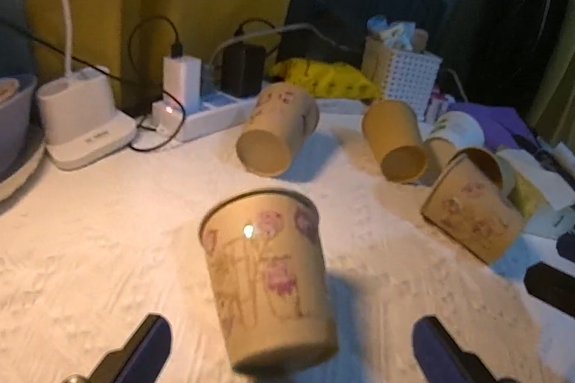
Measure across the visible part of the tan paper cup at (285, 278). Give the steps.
Physical size ≈ 5.5 cm
Endpoints: (213, 293), (325, 271)
Size in the image = √((325 - 213)² + (293 - 271)²) = 114 px
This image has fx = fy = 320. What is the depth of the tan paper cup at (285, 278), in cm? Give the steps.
Depth = focal length × physical size / size in the image = 320 × 5.5 / 114 = 15.4 cm
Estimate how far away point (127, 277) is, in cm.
19.1
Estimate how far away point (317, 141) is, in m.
0.37
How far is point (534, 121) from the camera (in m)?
0.78
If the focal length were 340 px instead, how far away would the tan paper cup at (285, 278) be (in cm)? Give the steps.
Depth = focal length × physical size / size in the image = 340 × 5.5 / 114 = 16.4 cm
